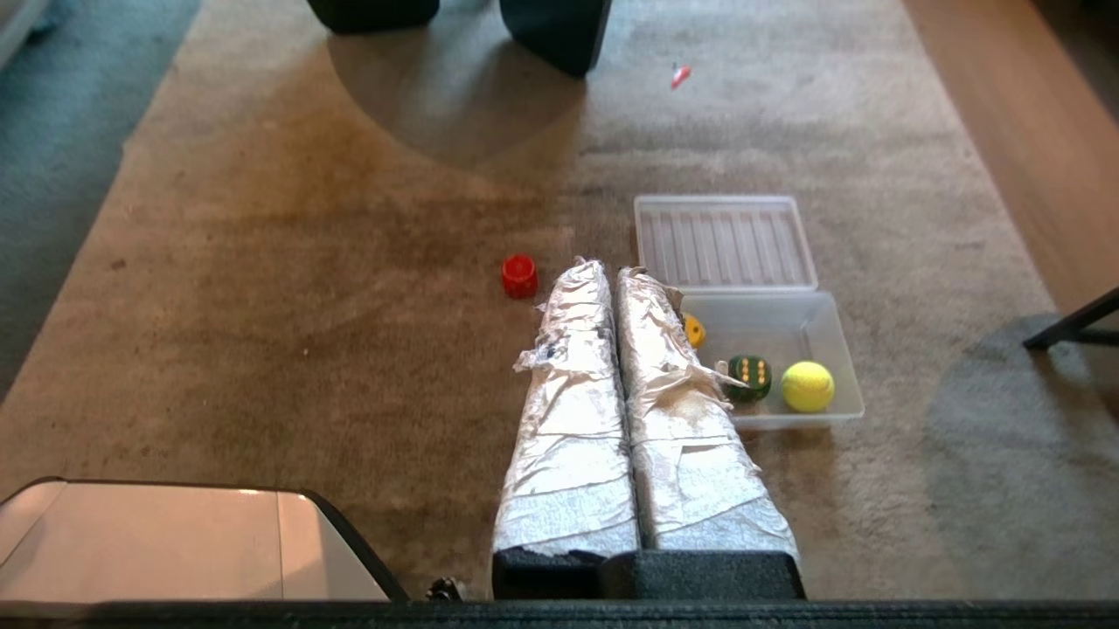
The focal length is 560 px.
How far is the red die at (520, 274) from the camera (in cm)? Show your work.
True size ≈ 6.8 cm
Endpoints: (520, 253), (520, 299)
Size in the image = 299 - 253 = 46 px
Depth = focal length * true size / size in the image = 560 * 6.8 / 46 = 82.8 cm
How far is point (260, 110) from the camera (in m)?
1.052
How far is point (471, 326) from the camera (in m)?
0.841
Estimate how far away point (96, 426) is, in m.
0.766
